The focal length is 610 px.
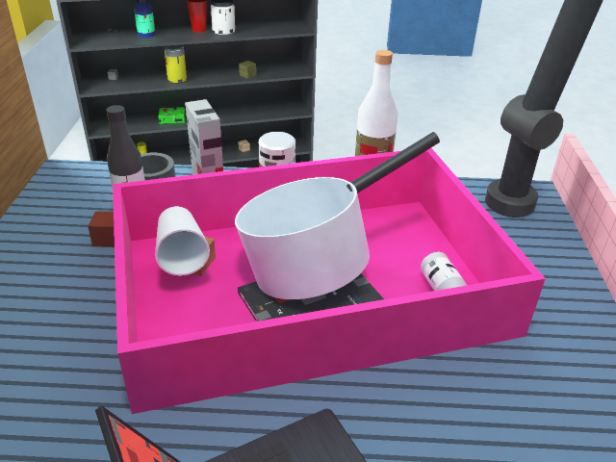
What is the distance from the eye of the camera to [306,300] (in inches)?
39.06

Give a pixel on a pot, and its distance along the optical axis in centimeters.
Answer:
(320, 245), 90.7 centimeters

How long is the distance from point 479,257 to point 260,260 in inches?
14.92

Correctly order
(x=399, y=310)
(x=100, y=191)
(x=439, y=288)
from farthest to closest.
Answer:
(x=100, y=191) > (x=439, y=288) > (x=399, y=310)

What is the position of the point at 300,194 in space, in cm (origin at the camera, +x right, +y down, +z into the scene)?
(-1.3, -6.3, 107.6)

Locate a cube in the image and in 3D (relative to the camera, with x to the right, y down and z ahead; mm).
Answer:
(102, 229), at (-366, -3, 1094)

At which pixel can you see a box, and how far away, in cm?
(204, 138), 113.6 cm

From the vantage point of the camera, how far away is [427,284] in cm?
105.2

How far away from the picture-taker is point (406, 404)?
0.853 m

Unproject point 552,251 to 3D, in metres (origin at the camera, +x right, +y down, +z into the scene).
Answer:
(0.454, 0.038, 1.138)

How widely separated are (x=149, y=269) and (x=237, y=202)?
202 mm

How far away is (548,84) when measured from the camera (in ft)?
3.560

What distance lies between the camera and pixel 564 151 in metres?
1.280

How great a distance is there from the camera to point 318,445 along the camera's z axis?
2.573 ft

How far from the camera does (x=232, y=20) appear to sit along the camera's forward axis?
208.4 centimetres

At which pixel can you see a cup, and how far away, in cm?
(181, 244), 104.9 cm

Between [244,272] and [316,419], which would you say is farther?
[244,272]

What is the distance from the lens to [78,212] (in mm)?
1203

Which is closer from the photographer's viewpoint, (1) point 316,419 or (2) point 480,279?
(1) point 316,419

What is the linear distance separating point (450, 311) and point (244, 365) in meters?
0.301

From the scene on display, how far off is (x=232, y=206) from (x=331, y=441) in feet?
1.652
